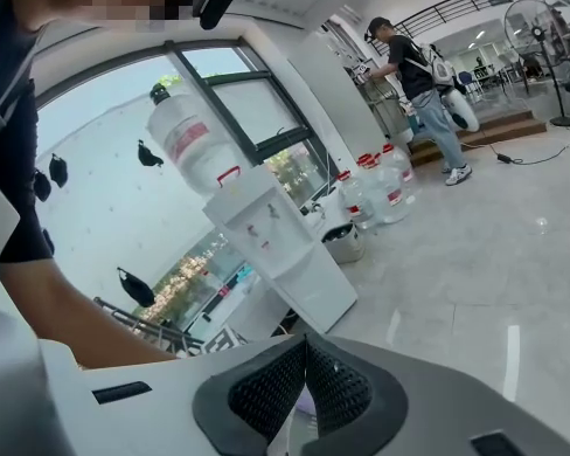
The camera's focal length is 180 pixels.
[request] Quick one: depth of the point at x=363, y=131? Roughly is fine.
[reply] Depth: 158 cm.
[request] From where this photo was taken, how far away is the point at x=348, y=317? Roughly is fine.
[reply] Approximately 80 cm.
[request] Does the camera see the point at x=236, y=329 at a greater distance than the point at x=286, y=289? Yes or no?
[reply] Yes.
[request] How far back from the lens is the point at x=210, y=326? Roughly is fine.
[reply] About 87 cm.
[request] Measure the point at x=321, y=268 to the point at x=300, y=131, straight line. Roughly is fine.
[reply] I get 167 cm.
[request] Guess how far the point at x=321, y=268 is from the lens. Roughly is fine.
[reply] That's 77 cm.
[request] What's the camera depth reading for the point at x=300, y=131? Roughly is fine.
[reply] Looks like 187 cm.
